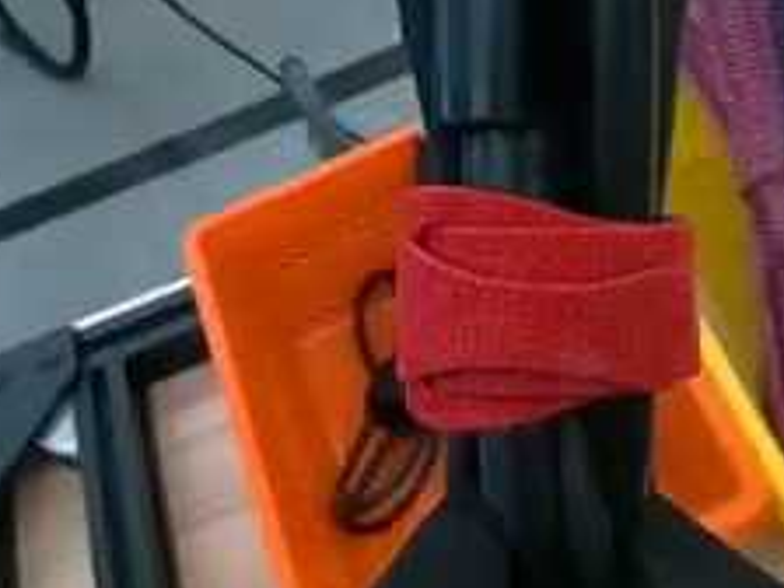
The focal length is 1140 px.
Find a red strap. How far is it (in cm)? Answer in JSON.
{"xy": [540, 309], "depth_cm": 8.5}
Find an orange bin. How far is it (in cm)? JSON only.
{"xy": [292, 393], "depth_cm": 34.5}
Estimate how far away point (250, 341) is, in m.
0.334
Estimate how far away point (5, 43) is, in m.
1.939
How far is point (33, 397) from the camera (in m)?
0.384
